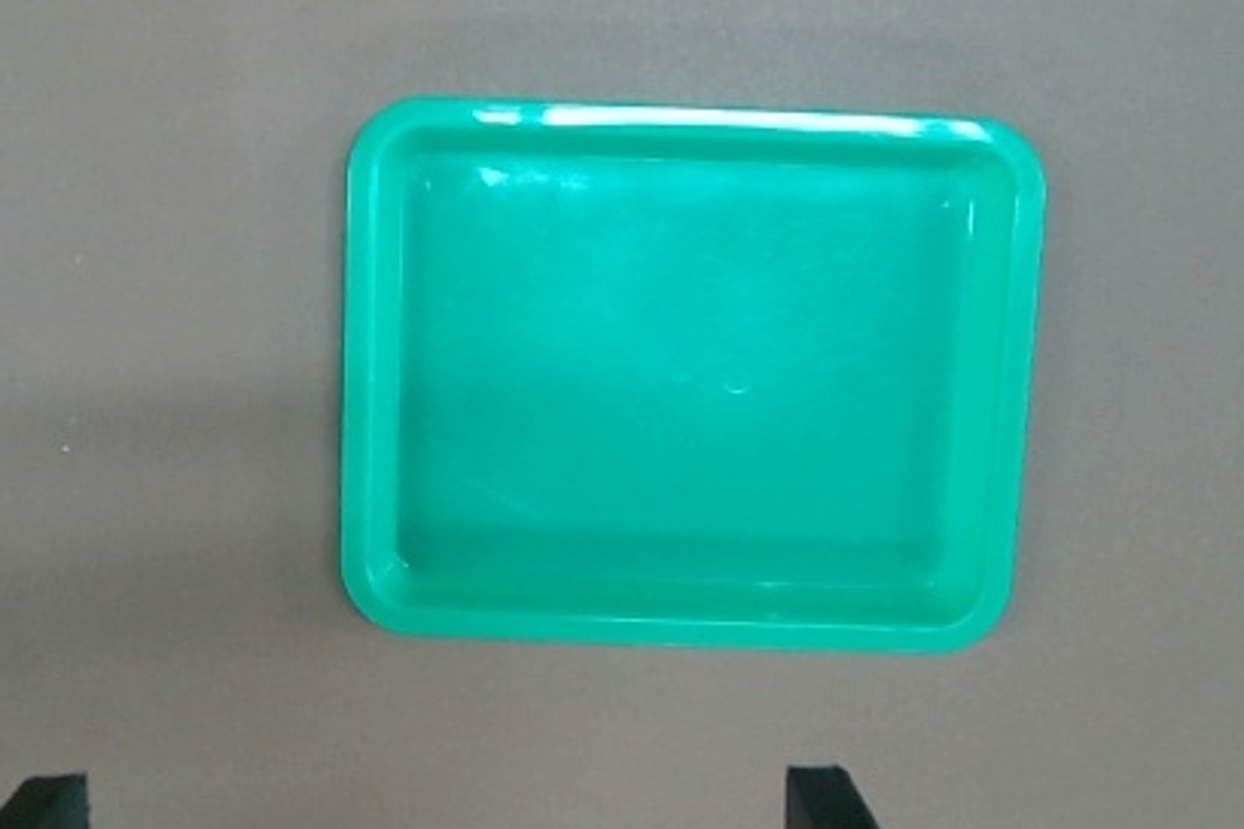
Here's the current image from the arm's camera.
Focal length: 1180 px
the green tray_width (mm) = 333
the green tray distance from lens (mm) = 599
